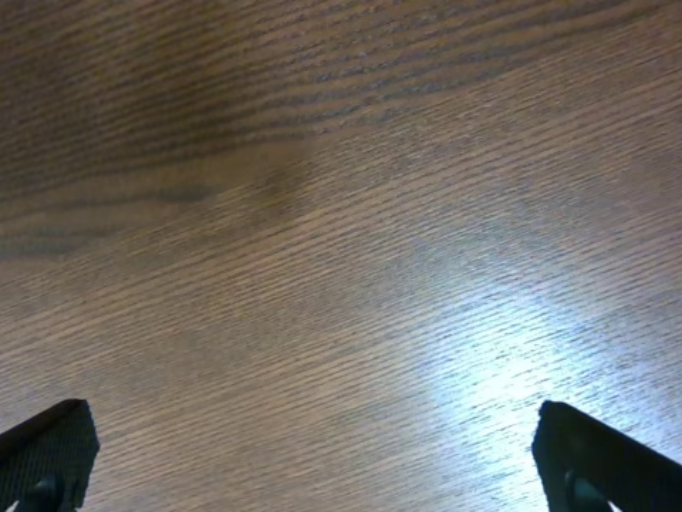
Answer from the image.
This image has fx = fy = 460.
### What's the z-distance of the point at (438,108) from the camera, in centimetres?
17 centimetres.

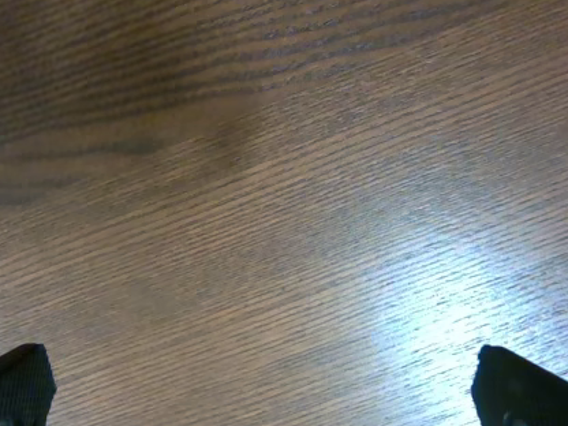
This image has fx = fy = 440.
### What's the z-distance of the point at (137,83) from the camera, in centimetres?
16 centimetres.

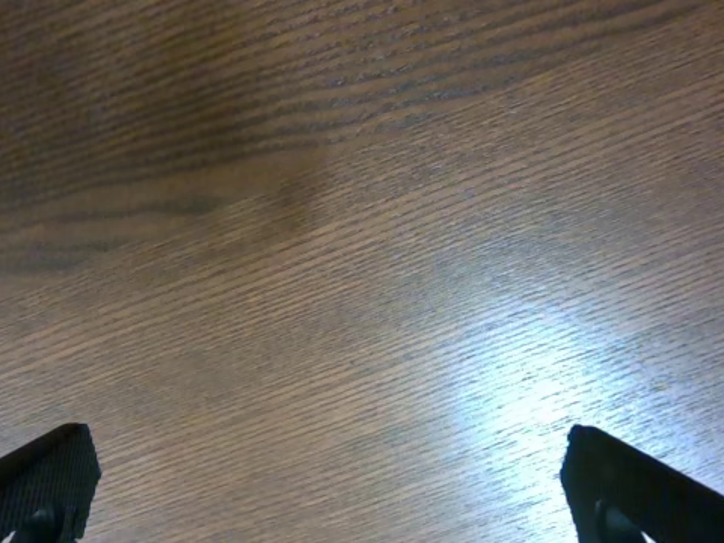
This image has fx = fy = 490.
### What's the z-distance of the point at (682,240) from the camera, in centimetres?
18 centimetres.

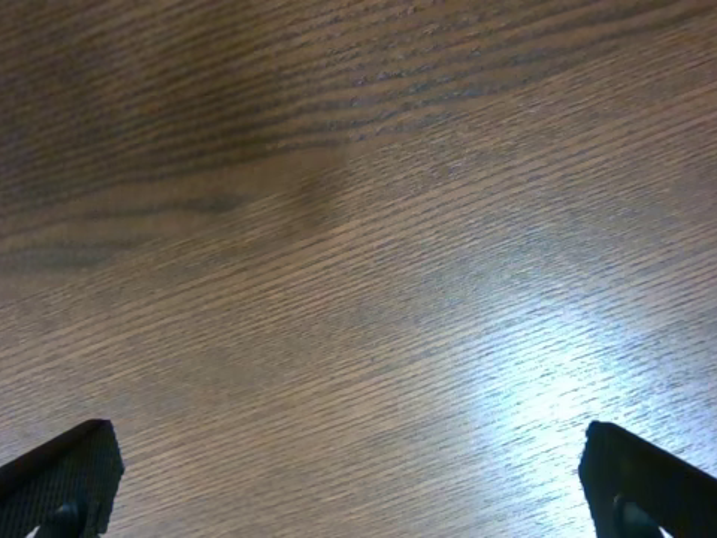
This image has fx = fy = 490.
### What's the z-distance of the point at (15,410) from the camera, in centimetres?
18 centimetres.

